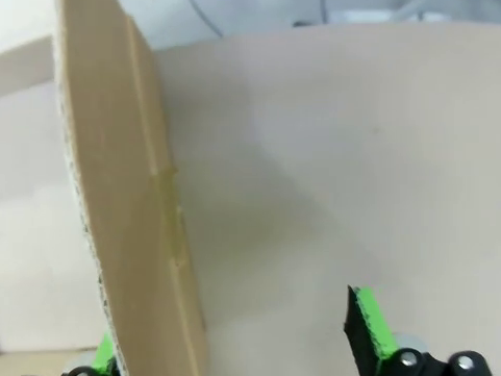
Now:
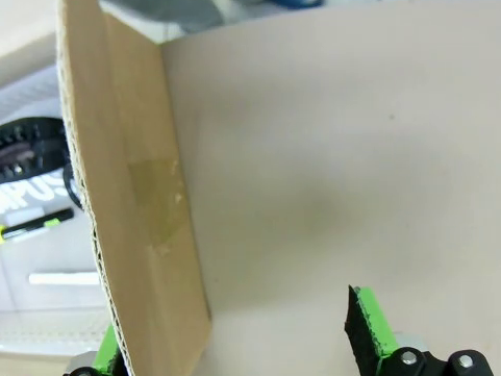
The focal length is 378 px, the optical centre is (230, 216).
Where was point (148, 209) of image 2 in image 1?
[163, 222]
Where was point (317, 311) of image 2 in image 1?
[309, 315]
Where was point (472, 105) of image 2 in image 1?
[445, 117]
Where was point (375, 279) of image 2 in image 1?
[362, 280]
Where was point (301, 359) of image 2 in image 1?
[295, 362]
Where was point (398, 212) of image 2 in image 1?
[382, 217]
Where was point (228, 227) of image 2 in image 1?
[222, 238]
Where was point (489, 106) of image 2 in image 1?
[459, 118]
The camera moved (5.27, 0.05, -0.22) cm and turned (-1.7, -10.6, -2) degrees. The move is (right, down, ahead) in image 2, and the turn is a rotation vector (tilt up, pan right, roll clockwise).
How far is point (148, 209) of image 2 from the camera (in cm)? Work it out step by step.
Same point in image 1: (163, 222)
Lens distortion: small
Corrected for the turn = (163, 222) rotated by (1.7, 10.6, 2) degrees = (234, 210)
Disparity in x = 234 − 148 = 86 px
Pixels from centre = 234 − 230 = 4 px
Depth = (focal length × move right − pixels from centre × move ahead) ÷ disparity = (378 × 5.27 − 4 × (-0.22)) ÷ 86 = (1992.06 − (-0.88)) ÷ 86 = 1992.94 ÷ 86 = 23.2 cm
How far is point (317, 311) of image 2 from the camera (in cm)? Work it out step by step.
Same point in image 1: (309, 315)
Lens distortion: small
Corrected for the turn = (309, 315) rotated by (1.7, 10.6, 2) degrees = (381, 312)
Disparity in x = 381 − 317 = 64 px
Pixels from centre = 381 − 230 = 151 px
Depth = (focal length × move right − pixels from centre × move ahead) ÷ disparity = (378 × 5.27 − 151 × (-0.22)) ÷ 64 = (1992.06 − (-33.22)) ÷ 64 = 2025.28 ÷ 64 = 31.6 cm
